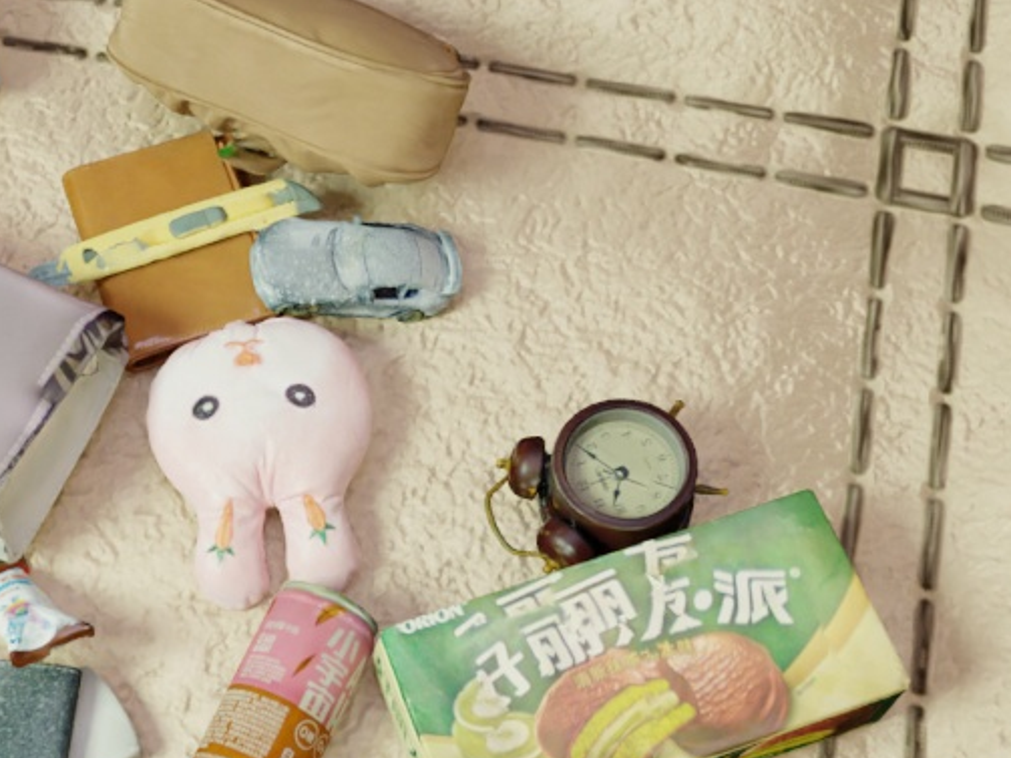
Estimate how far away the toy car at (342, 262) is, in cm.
102.2
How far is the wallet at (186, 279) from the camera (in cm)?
105.0
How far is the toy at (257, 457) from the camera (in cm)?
98.4
